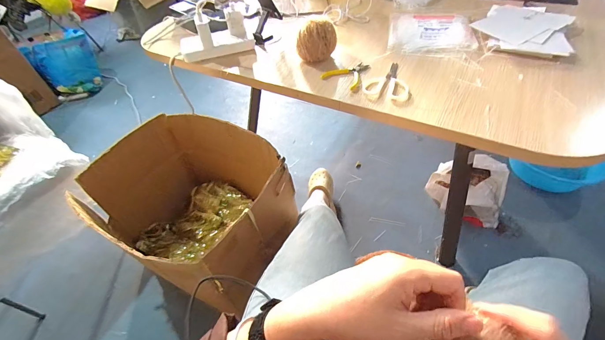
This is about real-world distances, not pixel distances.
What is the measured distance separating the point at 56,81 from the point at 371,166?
208.1 centimetres

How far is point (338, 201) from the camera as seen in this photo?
136.5 cm

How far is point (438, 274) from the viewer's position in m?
0.243

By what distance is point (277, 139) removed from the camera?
5.440ft

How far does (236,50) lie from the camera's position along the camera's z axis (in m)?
0.780

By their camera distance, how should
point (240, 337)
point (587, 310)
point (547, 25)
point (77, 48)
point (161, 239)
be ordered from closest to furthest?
point (240, 337) < point (587, 310) < point (547, 25) < point (161, 239) < point (77, 48)

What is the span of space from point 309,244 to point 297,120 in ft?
4.078

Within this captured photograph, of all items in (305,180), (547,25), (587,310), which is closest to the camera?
(587,310)

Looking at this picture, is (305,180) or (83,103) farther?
(83,103)

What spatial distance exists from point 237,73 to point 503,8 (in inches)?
29.21

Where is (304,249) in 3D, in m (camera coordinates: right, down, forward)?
(0.003, 0.168, 0.633)

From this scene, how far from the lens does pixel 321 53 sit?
0.694 meters

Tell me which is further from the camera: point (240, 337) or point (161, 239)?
point (161, 239)

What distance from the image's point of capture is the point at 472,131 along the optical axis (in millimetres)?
531

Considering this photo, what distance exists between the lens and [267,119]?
1784mm

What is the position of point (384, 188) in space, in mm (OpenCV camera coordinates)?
(376, 86, 1368)

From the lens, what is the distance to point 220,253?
0.735 meters

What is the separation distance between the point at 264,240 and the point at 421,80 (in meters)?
0.589

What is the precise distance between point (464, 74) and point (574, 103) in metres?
0.201

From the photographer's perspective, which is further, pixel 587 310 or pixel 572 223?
pixel 572 223

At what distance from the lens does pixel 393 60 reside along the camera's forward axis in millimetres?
711

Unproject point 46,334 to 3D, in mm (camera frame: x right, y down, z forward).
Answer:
(-891, 575, 1043)

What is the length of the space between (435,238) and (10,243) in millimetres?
1418
